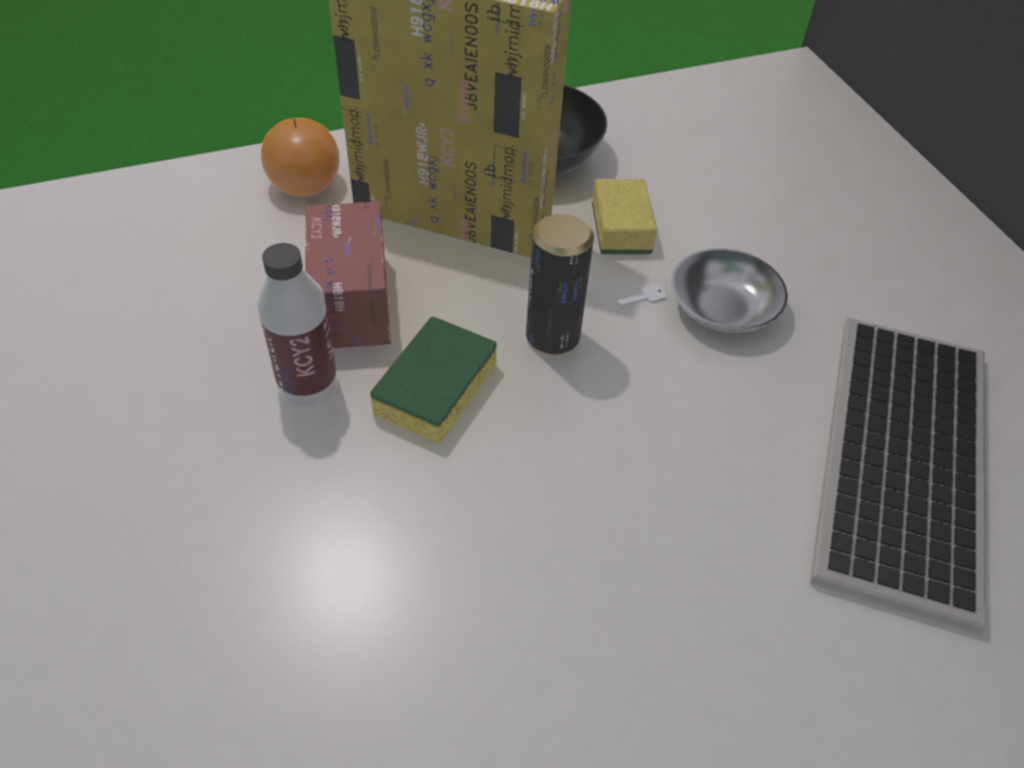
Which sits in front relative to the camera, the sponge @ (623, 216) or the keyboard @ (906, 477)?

The keyboard sits closer.

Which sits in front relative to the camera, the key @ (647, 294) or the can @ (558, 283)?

The can sits closer.

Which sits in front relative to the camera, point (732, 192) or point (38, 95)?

Point (732, 192) sits closer.

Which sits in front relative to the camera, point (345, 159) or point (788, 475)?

Point (788, 475) sits closer.

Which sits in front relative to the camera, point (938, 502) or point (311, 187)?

Point (938, 502) sits closer.

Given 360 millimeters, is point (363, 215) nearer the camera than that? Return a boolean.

False

